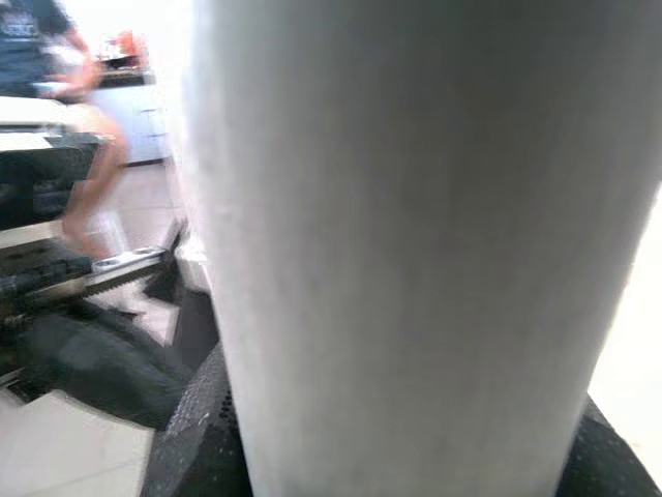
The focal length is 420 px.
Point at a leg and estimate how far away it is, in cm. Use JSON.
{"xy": [414, 238], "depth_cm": 4.3}
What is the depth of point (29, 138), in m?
0.141
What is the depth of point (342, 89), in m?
0.039
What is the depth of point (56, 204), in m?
0.157
